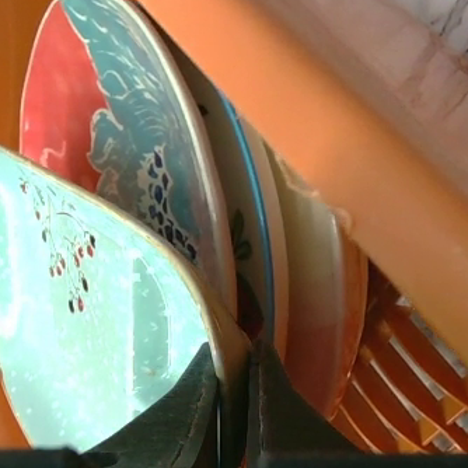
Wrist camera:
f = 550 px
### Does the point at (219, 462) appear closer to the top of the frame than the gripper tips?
no

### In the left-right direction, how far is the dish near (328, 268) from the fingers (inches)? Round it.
right by 1

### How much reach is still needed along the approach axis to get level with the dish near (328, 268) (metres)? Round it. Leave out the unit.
0.03

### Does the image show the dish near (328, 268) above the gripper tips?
yes

